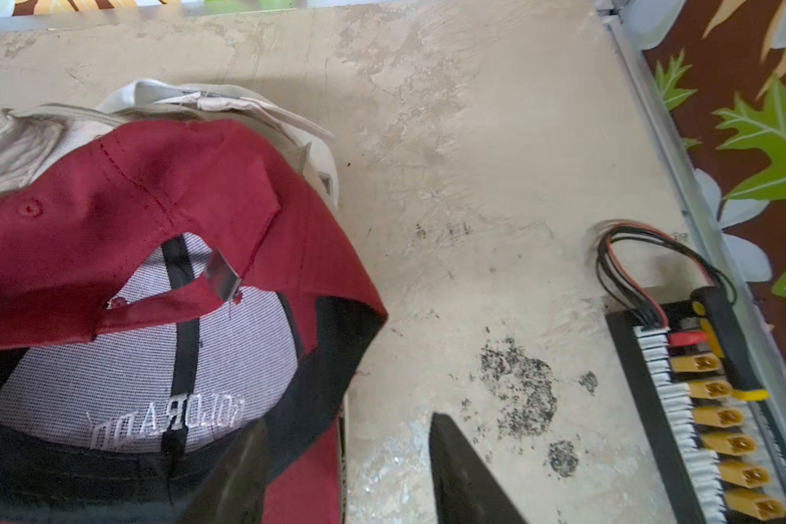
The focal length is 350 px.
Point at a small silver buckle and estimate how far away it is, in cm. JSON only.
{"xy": [225, 272], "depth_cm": 15.2}
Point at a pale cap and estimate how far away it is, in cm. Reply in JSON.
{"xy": [9, 163], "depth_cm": 16.0}
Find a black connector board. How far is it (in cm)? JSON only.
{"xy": [706, 415], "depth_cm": 20.9}
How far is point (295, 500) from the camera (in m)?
0.136
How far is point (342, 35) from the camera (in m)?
0.331
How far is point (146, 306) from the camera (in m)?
0.162
